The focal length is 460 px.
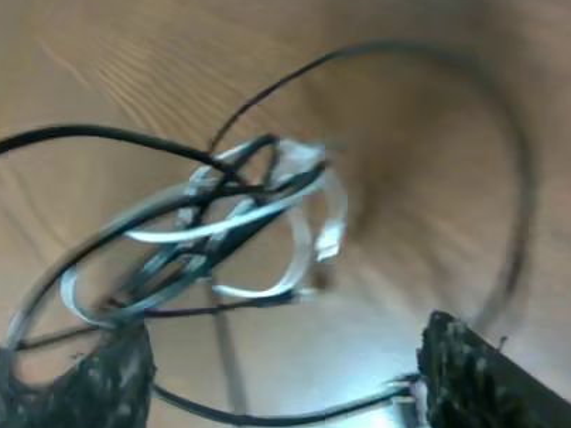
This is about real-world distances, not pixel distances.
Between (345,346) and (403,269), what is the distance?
0.068 meters

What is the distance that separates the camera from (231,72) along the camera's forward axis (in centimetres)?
43.4

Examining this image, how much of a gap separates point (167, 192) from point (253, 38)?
0.174 metres

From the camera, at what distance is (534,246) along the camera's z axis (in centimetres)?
25.5

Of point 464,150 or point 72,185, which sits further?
point 72,185

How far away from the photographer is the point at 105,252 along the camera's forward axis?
1.702ft

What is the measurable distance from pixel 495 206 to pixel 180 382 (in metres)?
0.301

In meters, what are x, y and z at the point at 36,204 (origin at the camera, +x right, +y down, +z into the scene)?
(-0.360, -0.014, 0.651)

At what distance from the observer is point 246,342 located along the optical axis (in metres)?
0.371

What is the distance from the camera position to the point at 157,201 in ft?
1.550

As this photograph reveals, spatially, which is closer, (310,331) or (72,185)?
(310,331)

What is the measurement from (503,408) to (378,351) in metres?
0.244

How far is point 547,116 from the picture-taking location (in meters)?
0.260

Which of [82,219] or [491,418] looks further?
[82,219]

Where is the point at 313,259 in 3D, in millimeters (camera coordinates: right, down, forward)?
(20, 33, 344)

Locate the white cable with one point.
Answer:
[248, 214]

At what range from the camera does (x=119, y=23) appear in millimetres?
587

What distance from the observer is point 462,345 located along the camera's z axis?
0.081 meters
